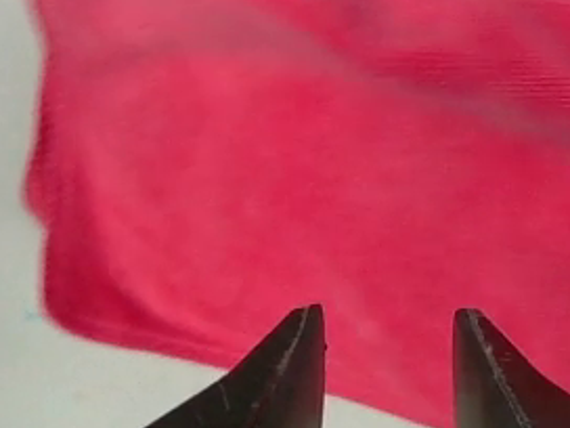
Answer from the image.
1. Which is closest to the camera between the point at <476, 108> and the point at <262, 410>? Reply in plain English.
Between the point at <476, 108> and the point at <262, 410>, the one more in the foreground is the point at <262, 410>.
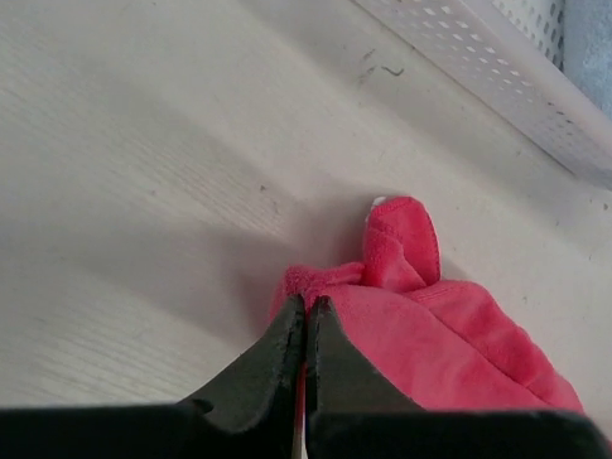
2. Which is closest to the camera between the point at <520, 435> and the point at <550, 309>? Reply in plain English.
Between the point at <520, 435> and the point at <550, 309>, the one more in the foreground is the point at <520, 435>.
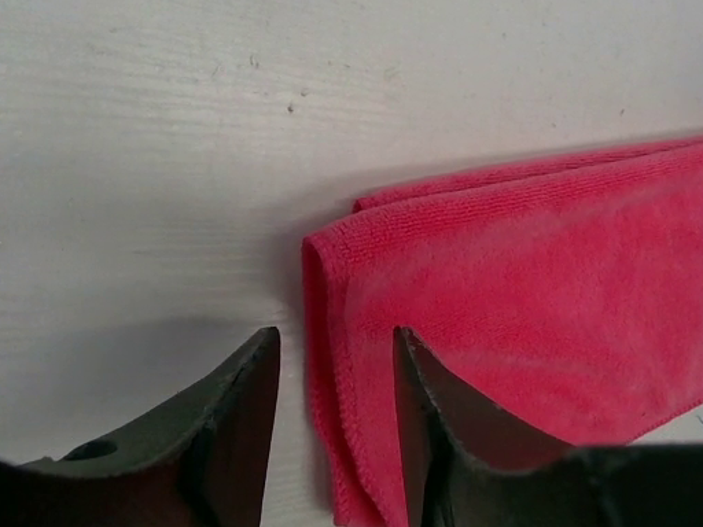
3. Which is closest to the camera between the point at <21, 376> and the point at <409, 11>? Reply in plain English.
Between the point at <21, 376> and the point at <409, 11>, the one more in the foreground is the point at <21, 376>.
